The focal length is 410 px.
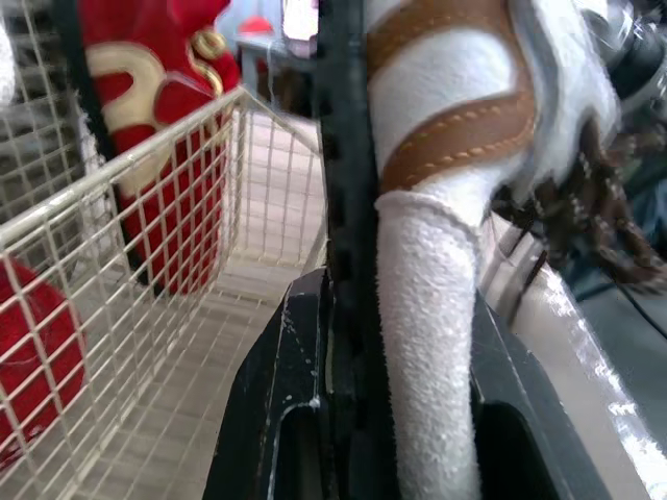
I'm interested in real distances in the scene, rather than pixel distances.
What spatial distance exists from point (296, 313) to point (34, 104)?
179 mm

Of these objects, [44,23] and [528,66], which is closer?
[528,66]

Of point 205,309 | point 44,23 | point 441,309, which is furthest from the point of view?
point 205,309

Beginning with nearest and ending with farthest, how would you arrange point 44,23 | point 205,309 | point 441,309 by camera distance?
1. point 441,309
2. point 44,23
3. point 205,309

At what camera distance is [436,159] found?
0.062 m

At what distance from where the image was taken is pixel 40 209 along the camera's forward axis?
10.7cm

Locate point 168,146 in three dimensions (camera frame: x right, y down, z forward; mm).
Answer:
(-77, -45, 186)

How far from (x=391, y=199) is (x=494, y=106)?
2.2cm

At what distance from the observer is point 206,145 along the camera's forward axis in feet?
0.687

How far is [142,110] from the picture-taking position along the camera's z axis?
7.01 inches

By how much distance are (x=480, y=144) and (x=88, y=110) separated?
0.614ft

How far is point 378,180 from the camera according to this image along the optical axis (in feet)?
0.226

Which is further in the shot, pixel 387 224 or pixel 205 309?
pixel 205 309

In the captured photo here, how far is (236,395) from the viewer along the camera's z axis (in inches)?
2.41

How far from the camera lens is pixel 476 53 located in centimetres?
6.5

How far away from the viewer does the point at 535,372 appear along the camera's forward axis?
6.4 cm

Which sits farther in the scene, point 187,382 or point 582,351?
point 582,351

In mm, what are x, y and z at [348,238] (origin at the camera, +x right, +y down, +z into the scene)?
(2, -1, 67)

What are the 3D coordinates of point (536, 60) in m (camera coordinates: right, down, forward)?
(0.035, -0.032, 0.070)

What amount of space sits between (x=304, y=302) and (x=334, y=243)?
1.4 centimetres

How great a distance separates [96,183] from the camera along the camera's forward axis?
0.125 m
